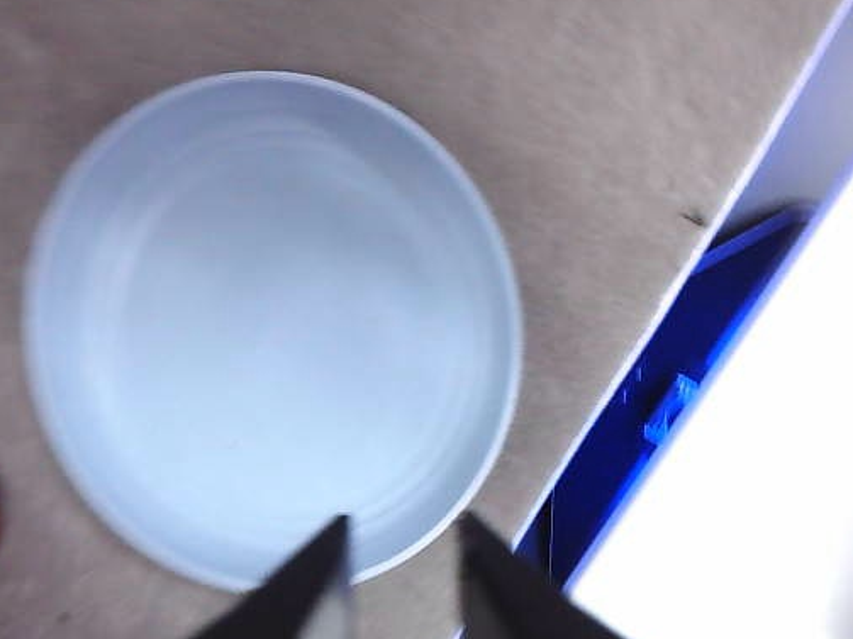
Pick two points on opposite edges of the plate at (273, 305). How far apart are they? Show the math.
Physical size ≈ 19.9 cm
Edge pixels: (27, 345), (517, 309)
Size in the image = √((517 - 27)² + (345 - 309)²) = 491 px
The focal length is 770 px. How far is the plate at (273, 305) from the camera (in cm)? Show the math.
Distance = focal length × physical size / size in the image = 770 × 19.9 / 491 = 31.2 cm
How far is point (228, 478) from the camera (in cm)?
32.3
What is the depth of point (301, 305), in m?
0.308
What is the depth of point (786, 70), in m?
0.265
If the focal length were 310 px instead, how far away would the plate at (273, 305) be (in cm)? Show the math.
Distance = focal length × physical size / size in the image = 310 × 19.9 / 491 = 12.6 cm
